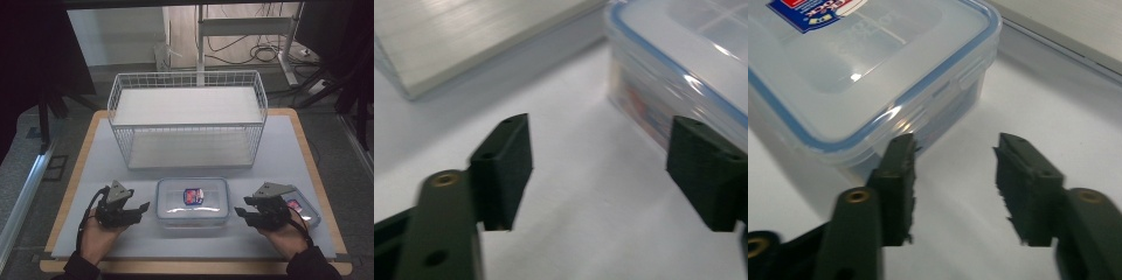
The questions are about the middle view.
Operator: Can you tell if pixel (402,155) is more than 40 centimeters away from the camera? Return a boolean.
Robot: false
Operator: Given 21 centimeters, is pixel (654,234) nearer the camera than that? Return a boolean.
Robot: true
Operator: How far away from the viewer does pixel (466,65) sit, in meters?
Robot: Looks like 0.201 meters.
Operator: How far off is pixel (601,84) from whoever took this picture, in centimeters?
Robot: I'd say 19.4 centimeters.
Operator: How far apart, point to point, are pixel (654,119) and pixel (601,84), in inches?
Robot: They're about 2.2 inches apart.
